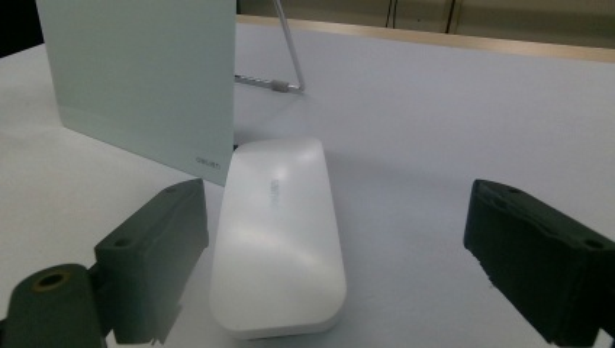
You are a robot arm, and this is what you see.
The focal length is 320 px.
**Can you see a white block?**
Yes.

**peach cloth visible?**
No.

